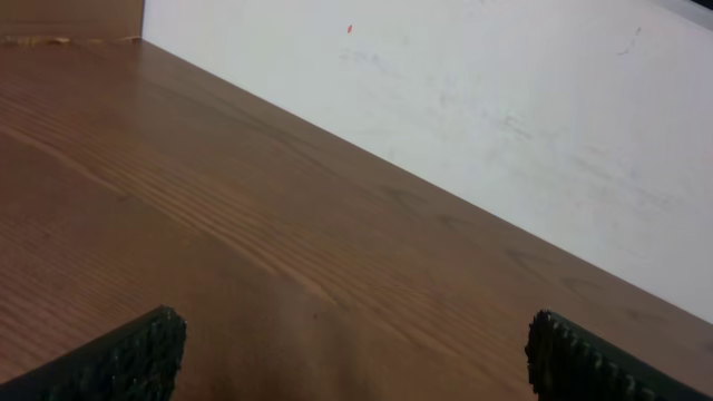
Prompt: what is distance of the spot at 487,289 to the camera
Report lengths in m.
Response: About 0.432 m

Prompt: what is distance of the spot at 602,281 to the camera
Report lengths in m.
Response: About 0.568 m

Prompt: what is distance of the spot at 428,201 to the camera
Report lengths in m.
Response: About 0.557 m

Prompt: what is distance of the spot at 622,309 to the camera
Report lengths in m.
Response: About 0.520 m

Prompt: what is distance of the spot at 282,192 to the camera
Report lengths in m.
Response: About 0.429 m

